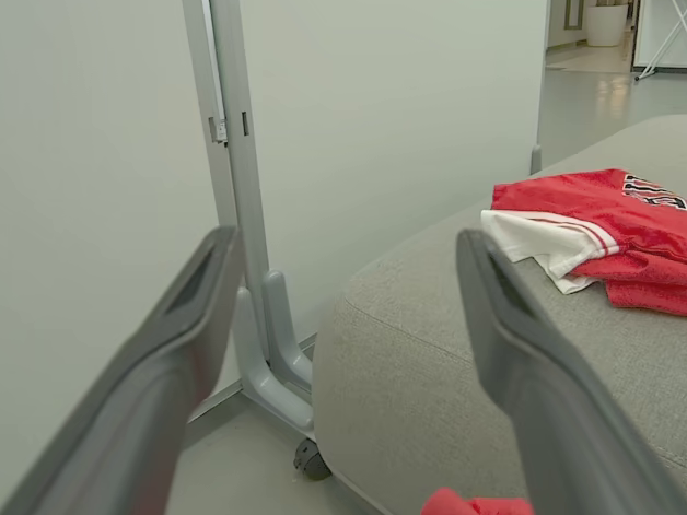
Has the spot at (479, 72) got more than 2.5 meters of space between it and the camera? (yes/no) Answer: no
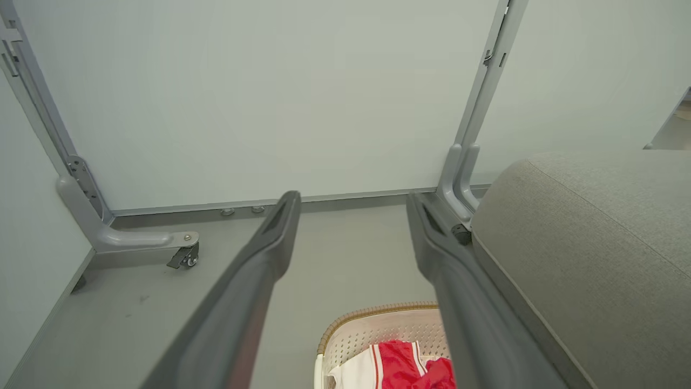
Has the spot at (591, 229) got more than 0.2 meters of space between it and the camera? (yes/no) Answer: yes
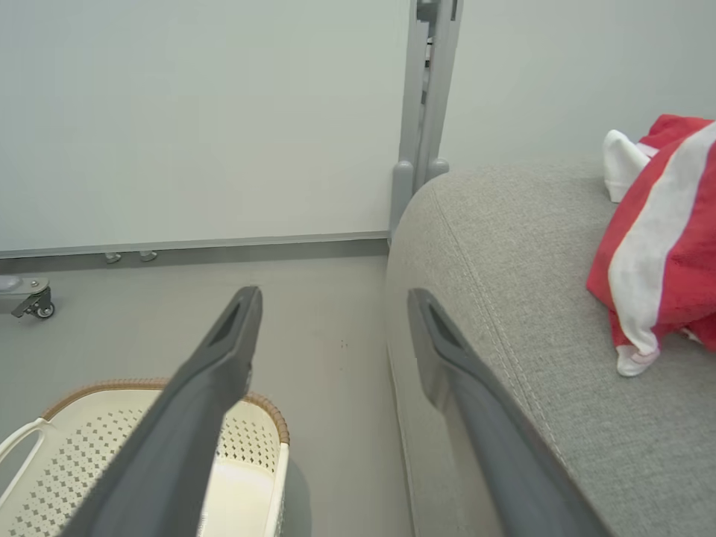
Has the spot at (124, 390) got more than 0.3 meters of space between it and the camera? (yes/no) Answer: yes
